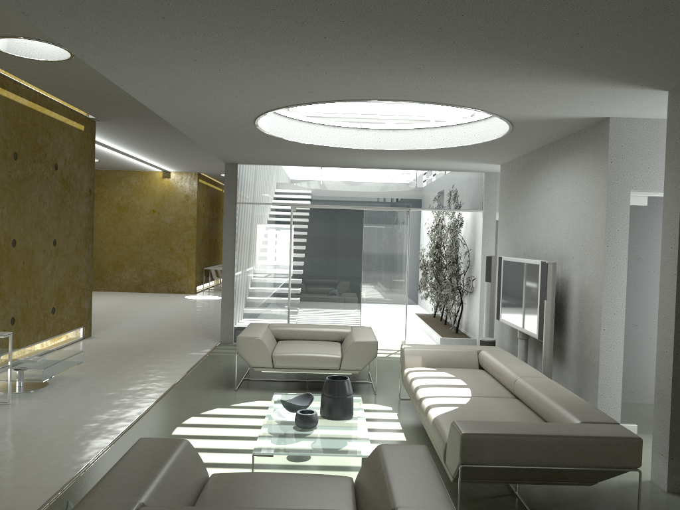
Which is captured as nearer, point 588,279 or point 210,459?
point 210,459

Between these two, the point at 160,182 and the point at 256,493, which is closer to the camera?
the point at 256,493

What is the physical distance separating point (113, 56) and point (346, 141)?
3.59 meters

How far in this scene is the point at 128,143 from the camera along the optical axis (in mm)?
11163

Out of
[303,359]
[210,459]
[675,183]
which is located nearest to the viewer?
[675,183]

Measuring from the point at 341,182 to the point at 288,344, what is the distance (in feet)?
10.4

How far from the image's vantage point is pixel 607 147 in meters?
4.92

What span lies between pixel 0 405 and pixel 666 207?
575 centimetres

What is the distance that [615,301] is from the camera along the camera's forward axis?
4927 mm

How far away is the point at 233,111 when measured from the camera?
5.13m

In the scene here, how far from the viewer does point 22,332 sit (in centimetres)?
702

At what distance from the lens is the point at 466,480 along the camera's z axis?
340 cm

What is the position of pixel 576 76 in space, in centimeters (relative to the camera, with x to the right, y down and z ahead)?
(151, -114, 375)

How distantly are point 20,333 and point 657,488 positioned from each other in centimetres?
669

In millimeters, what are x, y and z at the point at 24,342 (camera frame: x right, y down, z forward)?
(-3792, 1057, 7072)

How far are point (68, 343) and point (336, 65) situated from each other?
255 inches

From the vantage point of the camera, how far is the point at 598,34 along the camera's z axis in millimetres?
3012

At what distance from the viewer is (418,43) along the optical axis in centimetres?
323

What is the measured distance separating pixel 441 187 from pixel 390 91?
4.73 metres

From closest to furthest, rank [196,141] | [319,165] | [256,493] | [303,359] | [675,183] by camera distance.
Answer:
1. [256,493]
2. [675,183]
3. [303,359]
4. [196,141]
5. [319,165]

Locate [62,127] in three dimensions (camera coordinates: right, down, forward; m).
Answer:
(-3.72, -1.71, 7.88)

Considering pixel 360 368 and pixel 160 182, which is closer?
pixel 360 368

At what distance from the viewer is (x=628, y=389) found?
202 inches
